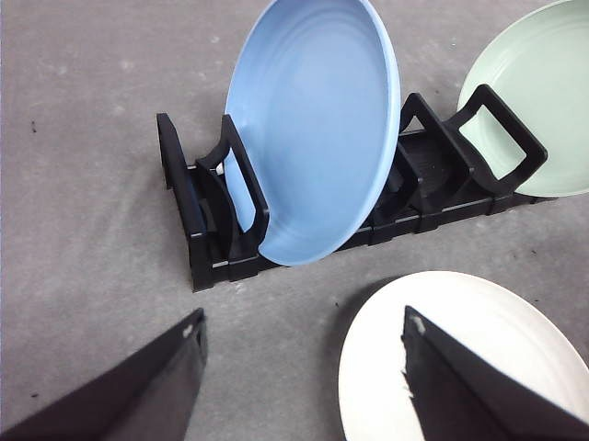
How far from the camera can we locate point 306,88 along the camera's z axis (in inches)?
12.89

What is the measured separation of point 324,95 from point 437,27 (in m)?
0.444

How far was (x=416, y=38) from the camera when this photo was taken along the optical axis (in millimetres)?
625

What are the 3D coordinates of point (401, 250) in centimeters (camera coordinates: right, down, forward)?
(9.0, 2.9, 39.5)

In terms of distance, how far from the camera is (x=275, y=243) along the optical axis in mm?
334

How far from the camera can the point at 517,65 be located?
0.460 meters

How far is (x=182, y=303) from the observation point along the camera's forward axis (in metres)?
0.326

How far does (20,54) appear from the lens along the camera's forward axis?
0.457 metres

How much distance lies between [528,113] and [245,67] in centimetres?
30.4

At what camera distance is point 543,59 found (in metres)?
0.443

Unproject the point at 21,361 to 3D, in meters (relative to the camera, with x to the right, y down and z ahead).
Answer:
(-0.192, 0.095, 0.282)

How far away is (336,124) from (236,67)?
0.395 feet

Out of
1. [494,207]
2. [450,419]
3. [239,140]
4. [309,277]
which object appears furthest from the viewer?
[494,207]

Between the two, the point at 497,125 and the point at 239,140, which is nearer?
the point at 239,140

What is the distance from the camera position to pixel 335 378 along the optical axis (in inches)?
12.36

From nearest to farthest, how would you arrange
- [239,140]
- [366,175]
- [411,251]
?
[366,175] → [239,140] → [411,251]

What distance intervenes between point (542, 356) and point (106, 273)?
35.8 cm

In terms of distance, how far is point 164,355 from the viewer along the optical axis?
0.095m

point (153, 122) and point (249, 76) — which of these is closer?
point (249, 76)

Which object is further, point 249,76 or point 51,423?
point 249,76

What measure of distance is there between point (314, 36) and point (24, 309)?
0.292m

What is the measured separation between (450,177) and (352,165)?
0.489ft

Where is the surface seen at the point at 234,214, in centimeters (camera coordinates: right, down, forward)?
(-6.0, -0.5, 34.9)
